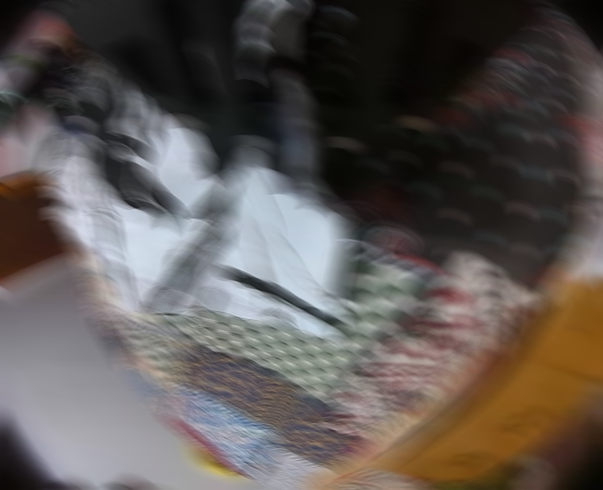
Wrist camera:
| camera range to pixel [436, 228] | 0.101m. |
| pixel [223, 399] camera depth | 0.278m. |
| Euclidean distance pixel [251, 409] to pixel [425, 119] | 0.368m. |
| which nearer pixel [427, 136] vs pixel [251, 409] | Pixel [427, 136]. |
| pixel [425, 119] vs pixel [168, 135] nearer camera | Pixel [425, 119]. |
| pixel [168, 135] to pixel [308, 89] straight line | 0.092m. |
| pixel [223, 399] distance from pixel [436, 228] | 0.349m. |
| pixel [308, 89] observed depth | 0.102m. |
